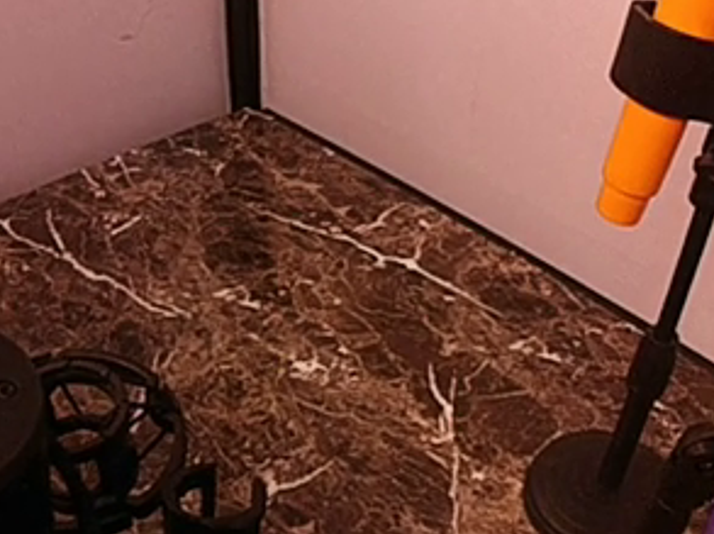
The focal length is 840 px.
- Please tell me the depth of point (339, 418) as seen from the camera. Report lengths in centimeters.
- Around 59.3 cm.
- How far away does point (590, 123) sit from the point where this was shot? Report lengths in centimeters.
- About 67.8 cm.
- point (578, 108) or point (320, 530) nearer to camera
- It looks like point (320, 530) is nearer.
